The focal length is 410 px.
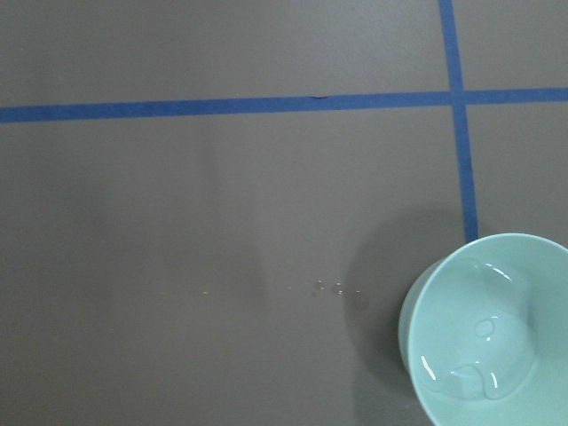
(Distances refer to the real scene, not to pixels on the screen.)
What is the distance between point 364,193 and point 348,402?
0.13m

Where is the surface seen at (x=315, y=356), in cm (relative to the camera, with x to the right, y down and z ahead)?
(1.9, 8.8, 25.5)

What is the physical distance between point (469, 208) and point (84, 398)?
0.875 feet

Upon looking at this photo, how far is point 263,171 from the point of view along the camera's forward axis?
26.2 cm

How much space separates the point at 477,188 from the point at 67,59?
27.6 centimetres

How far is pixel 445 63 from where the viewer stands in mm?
280

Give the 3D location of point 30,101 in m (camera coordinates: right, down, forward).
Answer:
(-0.155, -0.069, 0.252)

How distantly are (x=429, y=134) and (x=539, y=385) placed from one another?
171 mm

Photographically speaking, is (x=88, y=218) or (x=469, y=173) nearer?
(x=88, y=218)

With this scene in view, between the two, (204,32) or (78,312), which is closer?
(78,312)

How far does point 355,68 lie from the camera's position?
0.899 feet

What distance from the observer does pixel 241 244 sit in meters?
0.26

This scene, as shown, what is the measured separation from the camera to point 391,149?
0.27 m

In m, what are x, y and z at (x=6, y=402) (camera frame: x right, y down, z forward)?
(-0.160, 0.108, 0.236)

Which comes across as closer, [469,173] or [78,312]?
[78,312]

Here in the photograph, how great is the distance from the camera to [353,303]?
260 mm

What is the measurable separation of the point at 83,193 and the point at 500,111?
10.93 inches

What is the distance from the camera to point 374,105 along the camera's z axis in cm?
27.3

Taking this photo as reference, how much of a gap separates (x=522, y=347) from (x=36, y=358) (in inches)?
11.67

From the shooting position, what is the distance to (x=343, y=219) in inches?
10.40

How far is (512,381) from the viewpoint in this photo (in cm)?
25.7
